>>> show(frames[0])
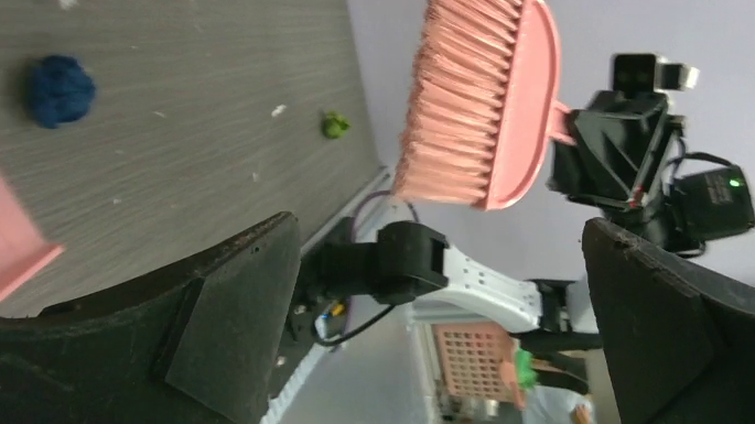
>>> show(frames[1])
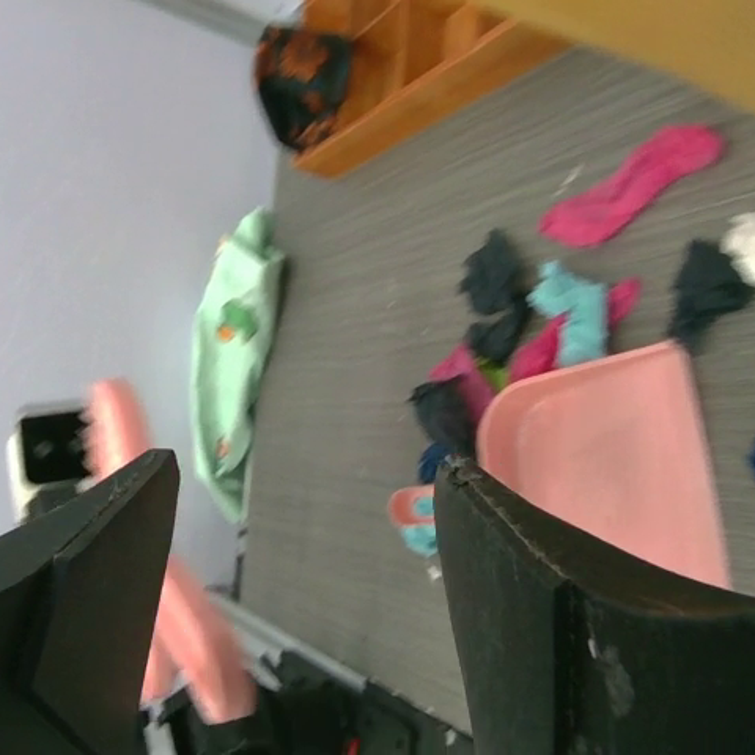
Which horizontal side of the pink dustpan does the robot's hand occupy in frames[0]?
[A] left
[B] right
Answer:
B
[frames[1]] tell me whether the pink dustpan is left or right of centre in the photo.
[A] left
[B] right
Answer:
B
